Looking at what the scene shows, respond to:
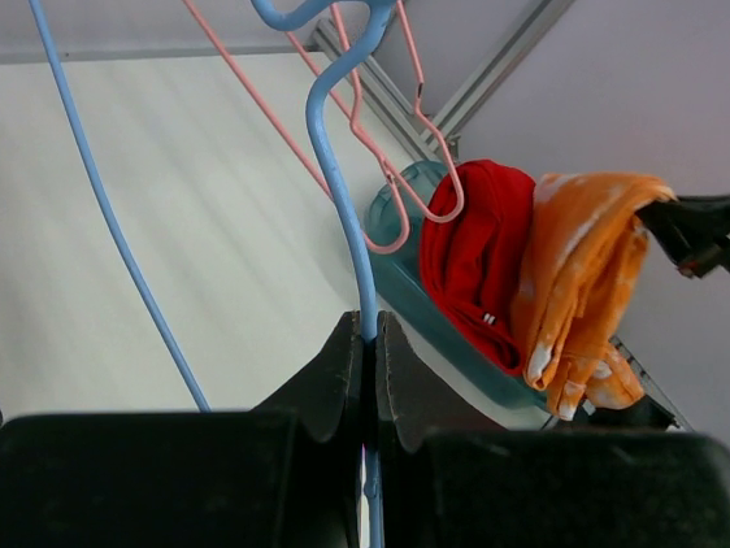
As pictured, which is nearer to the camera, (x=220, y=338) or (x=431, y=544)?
(x=431, y=544)

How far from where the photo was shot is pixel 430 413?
79mm

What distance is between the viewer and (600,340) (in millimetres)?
532

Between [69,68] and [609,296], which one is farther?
[69,68]

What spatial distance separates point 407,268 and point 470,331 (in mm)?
109

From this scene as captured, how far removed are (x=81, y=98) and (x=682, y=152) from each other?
810mm

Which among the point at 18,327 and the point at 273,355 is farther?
the point at 273,355

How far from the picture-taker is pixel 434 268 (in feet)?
1.918

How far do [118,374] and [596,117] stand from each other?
29.61 inches

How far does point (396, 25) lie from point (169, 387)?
2.636 feet

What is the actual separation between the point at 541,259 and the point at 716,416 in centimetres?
52.9

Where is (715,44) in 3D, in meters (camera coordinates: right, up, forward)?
(0.466, 0.305, 0.659)

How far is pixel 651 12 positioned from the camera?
69.1 cm

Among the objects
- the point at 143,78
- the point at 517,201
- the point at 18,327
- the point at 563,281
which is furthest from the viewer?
the point at 143,78

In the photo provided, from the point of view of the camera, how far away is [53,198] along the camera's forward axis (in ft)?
1.676

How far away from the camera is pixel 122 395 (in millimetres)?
450

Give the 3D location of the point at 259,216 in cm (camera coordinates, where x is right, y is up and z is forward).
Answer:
(-13.3, 7.3, 63.4)

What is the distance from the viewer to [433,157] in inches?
33.20

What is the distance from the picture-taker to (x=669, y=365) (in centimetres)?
85.0

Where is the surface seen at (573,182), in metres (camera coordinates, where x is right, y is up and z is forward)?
(0.234, 0.103, 0.563)

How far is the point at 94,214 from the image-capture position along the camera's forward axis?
1.721 feet

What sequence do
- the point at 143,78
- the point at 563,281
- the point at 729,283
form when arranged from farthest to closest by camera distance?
the point at 729,283, the point at 143,78, the point at 563,281

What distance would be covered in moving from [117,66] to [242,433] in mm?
738
